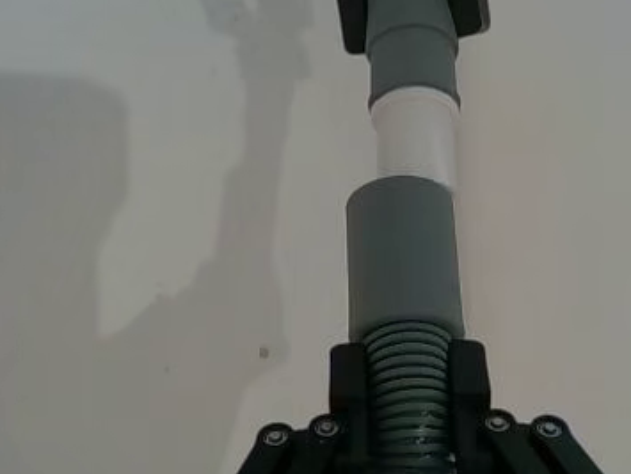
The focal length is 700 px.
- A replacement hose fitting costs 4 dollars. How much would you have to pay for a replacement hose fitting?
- 4 dollars
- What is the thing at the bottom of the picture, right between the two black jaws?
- A grey ribbed hose
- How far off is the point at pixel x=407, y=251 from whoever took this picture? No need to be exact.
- Roughly 7 inches.
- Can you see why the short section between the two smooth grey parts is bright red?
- The short section between the grey parts is white, not bright red.
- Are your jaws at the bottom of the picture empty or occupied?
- Occupied
